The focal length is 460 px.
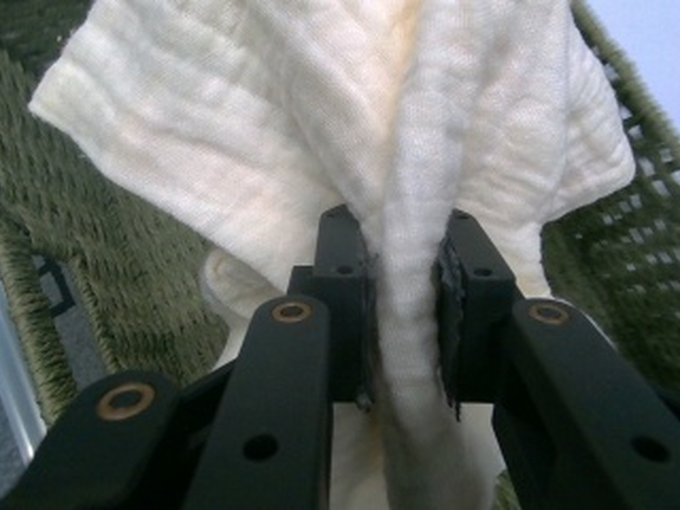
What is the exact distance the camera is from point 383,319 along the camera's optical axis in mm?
98

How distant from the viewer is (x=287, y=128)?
0.401 feet

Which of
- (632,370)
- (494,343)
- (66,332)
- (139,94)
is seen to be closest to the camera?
(632,370)

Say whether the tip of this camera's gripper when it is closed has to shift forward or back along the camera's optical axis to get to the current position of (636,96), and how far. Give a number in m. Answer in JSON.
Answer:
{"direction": "forward", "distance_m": 0.059}

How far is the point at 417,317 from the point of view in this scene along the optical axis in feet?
0.316

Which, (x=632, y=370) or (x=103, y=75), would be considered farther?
(x=103, y=75)

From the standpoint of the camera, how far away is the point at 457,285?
3.34 inches

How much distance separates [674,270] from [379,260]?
167 millimetres

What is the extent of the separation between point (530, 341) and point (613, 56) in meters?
0.158

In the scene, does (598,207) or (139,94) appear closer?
(139,94)

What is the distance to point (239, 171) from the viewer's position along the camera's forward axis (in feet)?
0.417

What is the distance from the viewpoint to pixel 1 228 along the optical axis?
0.197 metres

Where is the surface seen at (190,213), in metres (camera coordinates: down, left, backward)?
(-0.011, 0.040, -0.126)

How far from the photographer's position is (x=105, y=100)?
0.421ft

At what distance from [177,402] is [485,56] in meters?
0.093

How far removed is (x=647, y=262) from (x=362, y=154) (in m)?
0.178

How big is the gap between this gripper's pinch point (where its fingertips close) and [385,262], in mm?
14

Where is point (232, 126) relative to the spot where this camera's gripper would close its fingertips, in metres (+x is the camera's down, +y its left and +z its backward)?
(-0.036, 0.044, -0.013)

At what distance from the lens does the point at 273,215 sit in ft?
0.410

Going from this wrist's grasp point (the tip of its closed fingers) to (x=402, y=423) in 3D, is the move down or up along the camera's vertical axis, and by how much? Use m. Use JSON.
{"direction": "down", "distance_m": 0.033}

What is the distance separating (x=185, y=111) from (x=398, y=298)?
0.077 m

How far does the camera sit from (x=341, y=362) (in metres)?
0.086

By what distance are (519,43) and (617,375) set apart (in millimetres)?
84

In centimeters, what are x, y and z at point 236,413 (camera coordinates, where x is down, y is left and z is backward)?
(1.9, 1.2, -5.7)

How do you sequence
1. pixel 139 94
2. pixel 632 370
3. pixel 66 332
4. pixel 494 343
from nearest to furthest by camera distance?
pixel 632 370, pixel 494 343, pixel 139 94, pixel 66 332

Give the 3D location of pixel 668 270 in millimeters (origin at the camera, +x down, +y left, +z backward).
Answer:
(7, -147, -198)
